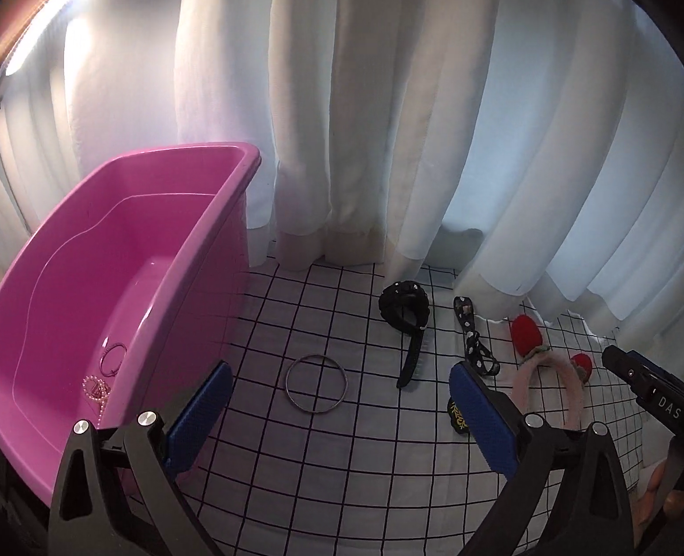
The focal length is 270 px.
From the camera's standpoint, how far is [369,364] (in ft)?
1.039

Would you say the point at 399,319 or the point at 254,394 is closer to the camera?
the point at 254,394

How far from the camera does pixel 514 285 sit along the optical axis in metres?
0.313

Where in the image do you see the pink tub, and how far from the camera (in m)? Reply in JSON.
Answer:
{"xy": [120, 274], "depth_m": 0.307}

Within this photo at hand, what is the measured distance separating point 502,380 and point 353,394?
8.45 inches

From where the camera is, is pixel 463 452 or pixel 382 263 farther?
pixel 382 263

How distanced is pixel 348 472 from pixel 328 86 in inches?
15.55

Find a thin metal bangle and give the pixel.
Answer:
(316, 384)

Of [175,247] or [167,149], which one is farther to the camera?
[175,247]

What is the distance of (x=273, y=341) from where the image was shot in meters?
0.322

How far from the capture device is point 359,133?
26.1 cm

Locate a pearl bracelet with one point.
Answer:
[95, 387]

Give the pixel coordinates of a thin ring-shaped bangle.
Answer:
[111,360]

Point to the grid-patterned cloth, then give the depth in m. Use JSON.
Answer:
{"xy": [341, 486], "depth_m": 0.218}

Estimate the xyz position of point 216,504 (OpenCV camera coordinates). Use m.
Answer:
(-0.128, 0.229, 0.181)

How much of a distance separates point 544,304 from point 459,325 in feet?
0.618

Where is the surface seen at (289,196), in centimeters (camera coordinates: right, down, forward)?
(-6.3, -9.8, 31.3)

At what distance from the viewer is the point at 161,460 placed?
0.049m

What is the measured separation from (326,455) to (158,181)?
0.388m

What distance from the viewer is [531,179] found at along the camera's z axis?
23.5 centimetres

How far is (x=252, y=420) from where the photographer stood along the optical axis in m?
0.254

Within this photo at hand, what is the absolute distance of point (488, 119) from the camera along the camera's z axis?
249mm
